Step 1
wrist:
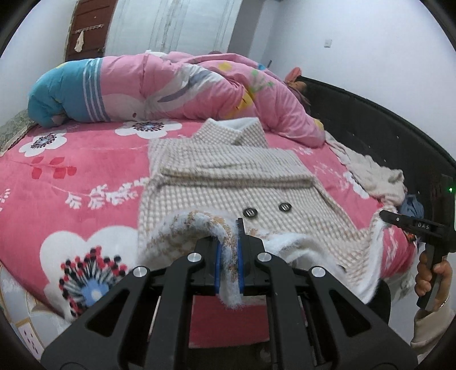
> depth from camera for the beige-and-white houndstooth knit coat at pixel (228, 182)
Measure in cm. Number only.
39.1
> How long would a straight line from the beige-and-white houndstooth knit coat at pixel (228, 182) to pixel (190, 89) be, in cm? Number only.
47.8
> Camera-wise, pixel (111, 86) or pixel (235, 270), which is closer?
pixel (235, 270)
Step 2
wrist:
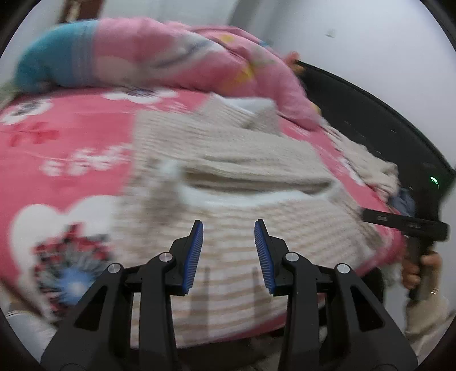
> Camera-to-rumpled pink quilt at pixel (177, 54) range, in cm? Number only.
47.4
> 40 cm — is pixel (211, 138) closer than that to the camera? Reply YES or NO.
YES
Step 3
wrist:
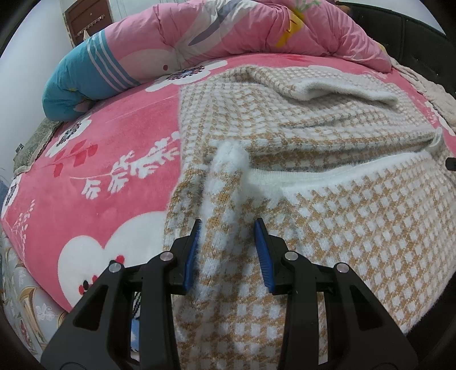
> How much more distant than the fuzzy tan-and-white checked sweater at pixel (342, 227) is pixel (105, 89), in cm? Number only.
32.5
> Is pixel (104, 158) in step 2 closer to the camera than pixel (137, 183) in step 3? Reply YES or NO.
NO
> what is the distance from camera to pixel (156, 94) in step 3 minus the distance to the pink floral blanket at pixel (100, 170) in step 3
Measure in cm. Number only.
15.3
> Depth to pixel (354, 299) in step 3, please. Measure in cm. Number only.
4.7
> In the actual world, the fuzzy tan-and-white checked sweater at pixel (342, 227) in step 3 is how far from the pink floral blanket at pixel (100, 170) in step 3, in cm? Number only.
29.0
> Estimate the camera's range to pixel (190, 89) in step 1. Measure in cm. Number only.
62.9
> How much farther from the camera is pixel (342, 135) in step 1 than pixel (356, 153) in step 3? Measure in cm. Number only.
82.6
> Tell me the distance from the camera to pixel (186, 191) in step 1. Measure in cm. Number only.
34.6
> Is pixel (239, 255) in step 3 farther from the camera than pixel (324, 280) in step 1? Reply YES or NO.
YES
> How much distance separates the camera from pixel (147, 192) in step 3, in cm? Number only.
16.0
